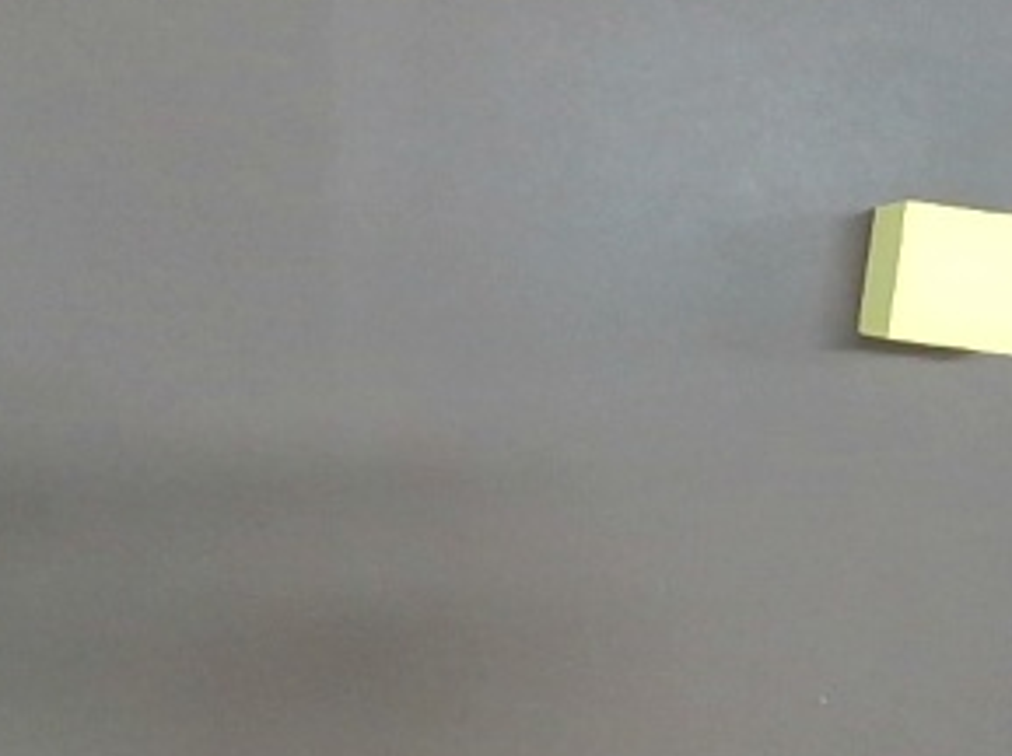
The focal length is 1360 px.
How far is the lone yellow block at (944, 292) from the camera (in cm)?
59.7
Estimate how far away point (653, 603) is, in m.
0.67
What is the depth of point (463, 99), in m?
0.65
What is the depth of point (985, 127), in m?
0.65
